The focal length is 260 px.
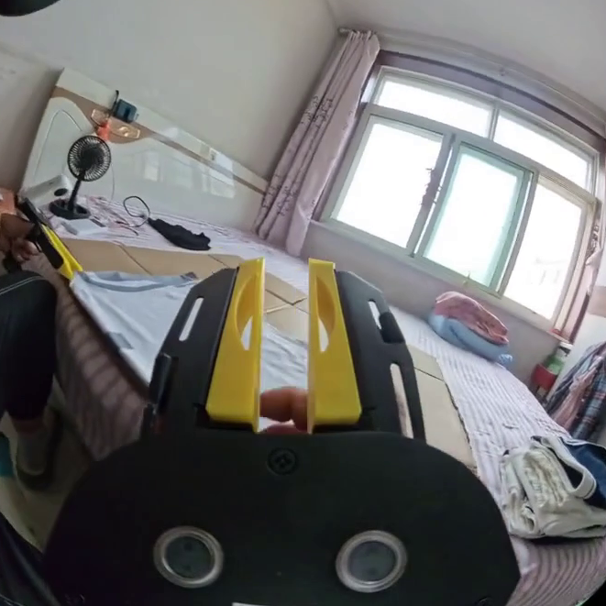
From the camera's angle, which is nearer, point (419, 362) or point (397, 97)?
point (419, 362)

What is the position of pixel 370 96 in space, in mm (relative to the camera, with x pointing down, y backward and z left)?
(-2443, -2422, -887)

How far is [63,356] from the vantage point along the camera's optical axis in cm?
35.7

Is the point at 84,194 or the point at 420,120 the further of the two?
the point at 420,120

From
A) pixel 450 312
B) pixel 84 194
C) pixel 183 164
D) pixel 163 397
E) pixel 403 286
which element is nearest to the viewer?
pixel 163 397

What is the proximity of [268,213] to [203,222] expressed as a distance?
31.69 inches

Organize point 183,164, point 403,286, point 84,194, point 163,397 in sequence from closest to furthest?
point 163,397
point 84,194
point 183,164
point 403,286

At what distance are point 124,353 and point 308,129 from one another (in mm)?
2761

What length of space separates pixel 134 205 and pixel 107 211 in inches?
12.34

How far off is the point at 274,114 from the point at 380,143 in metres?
1.288

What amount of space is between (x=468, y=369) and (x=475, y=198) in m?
2.007

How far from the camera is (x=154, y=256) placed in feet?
2.578

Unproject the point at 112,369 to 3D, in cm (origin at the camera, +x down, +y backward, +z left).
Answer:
(12.0, -34.4, 30.6)

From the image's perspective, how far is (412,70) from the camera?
6.961 ft

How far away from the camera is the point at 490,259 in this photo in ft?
7.398

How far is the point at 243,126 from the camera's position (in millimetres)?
1810

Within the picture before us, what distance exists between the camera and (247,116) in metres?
1.783

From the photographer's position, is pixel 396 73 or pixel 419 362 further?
pixel 396 73

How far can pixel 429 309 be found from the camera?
219.0 centimetres

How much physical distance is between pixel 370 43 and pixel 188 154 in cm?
267.0

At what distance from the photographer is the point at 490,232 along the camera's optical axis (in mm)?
2241

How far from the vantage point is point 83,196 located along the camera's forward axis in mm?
874

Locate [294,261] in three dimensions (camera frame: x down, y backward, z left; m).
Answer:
(-0.353, -2.188, 0.068)
